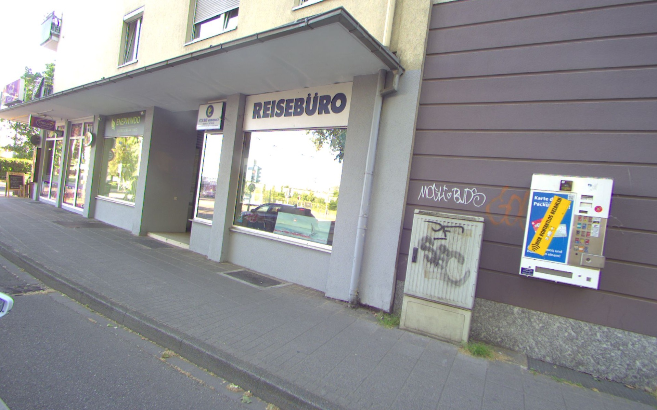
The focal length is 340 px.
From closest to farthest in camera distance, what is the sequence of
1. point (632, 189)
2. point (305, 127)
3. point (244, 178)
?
1. point (632, 189)
2. point (305, 127)
3. point (244, 178)

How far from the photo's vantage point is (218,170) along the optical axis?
275 inches

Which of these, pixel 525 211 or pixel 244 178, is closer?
pixel 525 211

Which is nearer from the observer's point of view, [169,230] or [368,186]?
[368,186]

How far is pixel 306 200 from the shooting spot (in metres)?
10.1

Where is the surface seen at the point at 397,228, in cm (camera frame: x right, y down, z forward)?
(86, 17, 432)

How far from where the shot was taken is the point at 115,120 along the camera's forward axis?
399 inches

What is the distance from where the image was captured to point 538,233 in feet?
11.3

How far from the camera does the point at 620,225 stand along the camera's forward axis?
3.34m

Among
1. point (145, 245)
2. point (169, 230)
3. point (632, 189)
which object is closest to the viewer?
point (632, 189)

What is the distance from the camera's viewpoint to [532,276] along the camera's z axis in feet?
11.3

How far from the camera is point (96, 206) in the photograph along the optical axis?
10.7 meters

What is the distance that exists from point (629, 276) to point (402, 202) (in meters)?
2.35

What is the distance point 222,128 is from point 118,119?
5.36 m

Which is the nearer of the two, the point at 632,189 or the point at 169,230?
the point at 632,189

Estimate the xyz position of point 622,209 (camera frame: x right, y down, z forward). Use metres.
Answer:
(2.90, -0.04, 3.35)

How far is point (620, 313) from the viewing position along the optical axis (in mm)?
3304

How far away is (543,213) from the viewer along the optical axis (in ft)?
11.3

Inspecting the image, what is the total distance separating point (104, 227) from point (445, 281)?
9.44 metres

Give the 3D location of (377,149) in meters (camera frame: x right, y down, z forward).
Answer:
(0.64, -0.84, 4.56)

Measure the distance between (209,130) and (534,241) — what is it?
19.9 ft

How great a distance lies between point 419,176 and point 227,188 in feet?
12.4

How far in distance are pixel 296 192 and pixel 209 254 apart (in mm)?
4225
